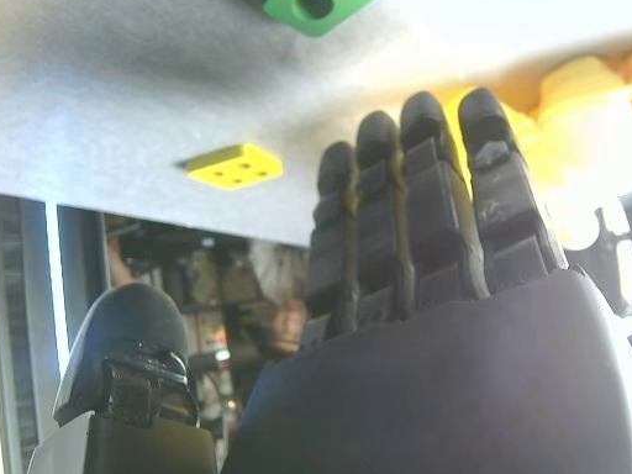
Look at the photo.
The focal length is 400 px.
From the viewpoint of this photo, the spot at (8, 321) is 387 millimetres away.
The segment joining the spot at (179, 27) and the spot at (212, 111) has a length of 53 millimetres.
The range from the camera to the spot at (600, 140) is 181 millimetres.
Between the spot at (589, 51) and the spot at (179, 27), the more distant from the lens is the spot at (589, 51).
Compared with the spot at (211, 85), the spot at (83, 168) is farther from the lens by 55 millimetres.
